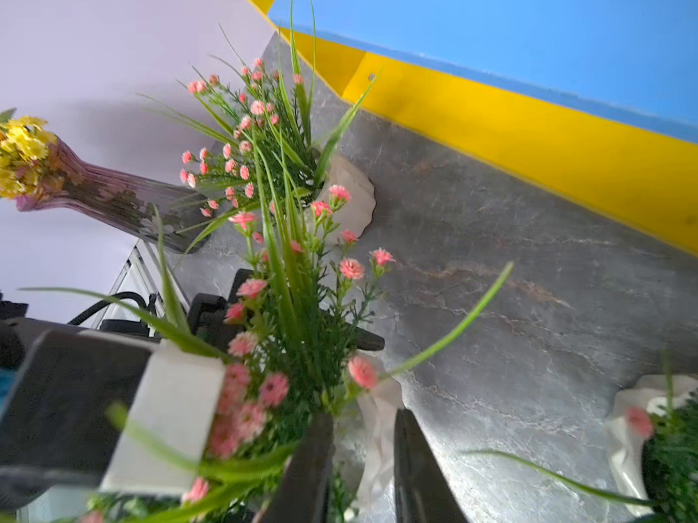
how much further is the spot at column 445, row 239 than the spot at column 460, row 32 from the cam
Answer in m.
Approximately 0.131m
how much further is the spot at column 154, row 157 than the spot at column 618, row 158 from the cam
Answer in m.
Approximately 0.357m
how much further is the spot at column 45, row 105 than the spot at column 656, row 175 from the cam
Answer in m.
Approximately 0.260m
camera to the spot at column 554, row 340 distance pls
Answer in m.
Approximately 0.256m
